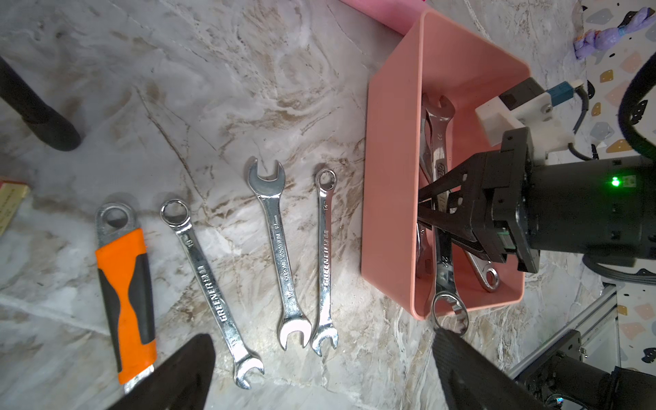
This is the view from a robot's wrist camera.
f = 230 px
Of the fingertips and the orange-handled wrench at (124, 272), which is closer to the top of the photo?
the orange-handled wrench at (124, 272)

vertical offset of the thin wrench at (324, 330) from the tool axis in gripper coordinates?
down 0.119 m

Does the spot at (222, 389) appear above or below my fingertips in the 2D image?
below

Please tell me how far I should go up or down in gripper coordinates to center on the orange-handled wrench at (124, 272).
down 0.020 m

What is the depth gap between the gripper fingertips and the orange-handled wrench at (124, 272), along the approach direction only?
around 0.065 m

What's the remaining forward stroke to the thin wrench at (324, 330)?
around 0.097 m

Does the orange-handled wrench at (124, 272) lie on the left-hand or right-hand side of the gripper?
left

